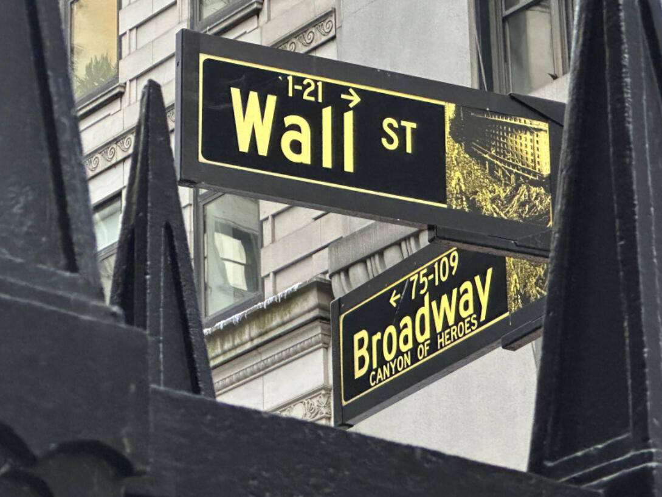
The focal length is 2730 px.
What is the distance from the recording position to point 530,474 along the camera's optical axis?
12.0ft

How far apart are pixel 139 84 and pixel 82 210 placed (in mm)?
27158

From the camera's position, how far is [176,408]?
3178mm

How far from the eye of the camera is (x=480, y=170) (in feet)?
29.9

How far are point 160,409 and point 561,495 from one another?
779mm

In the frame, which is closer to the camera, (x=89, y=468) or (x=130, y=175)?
(x=89, y=468)

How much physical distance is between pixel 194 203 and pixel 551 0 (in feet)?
26.2

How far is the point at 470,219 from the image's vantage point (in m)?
8.83

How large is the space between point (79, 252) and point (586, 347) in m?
1.15

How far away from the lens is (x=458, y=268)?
34.4ft

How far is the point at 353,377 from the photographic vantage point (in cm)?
1100

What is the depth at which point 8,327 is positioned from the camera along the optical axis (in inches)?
113

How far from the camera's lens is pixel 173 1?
30.2 metres

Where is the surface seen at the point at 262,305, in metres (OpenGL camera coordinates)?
(-0.63, -0.52, -25.14)

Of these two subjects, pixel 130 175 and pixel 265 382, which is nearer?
pixel 130 175

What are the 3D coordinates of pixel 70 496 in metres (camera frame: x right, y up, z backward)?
(-0.28, -0.27, -2.93)

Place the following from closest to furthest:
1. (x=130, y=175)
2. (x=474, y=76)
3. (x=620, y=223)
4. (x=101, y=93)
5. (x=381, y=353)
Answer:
(x=620, y=223) < (x=130, y=175) < (x=381, y=353) < (x=474, y=76) < (x=101, y=93)

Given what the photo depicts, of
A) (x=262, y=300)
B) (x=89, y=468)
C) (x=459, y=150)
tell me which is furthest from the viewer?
(x=262, y=300)

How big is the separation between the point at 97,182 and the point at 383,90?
880 inches

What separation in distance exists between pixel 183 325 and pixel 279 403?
60.1ft

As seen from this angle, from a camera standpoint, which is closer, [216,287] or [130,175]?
[130,175]

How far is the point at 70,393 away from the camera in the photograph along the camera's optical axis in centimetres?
291

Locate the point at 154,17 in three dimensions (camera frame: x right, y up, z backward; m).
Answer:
(-1.98, 2.59, -30.67)
